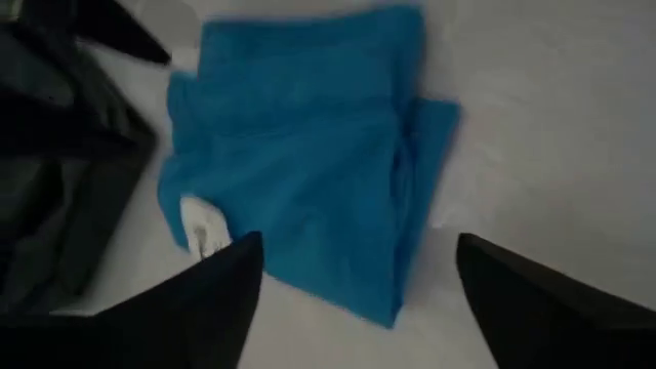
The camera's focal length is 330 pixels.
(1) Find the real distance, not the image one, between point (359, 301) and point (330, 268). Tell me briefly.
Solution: Estimated: 2.3 cm.
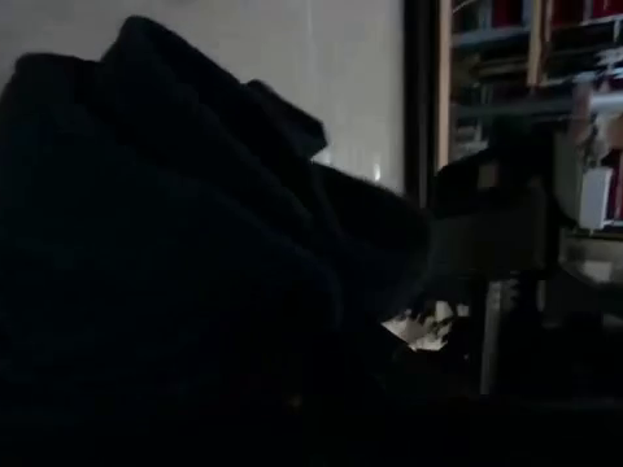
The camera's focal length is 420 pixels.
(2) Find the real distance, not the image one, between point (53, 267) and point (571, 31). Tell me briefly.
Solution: Estimated: 301.9 cm.
